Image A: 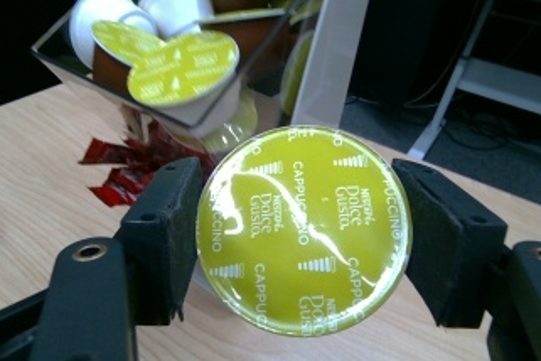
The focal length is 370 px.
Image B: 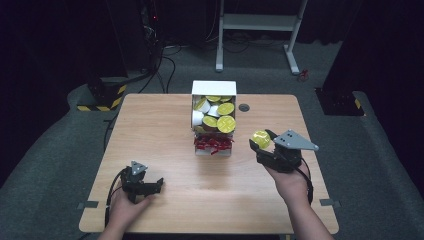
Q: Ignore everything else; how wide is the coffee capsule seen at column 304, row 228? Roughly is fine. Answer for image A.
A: approximately 5 cm
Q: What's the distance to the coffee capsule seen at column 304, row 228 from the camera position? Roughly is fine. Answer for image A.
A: approximately 8 cm
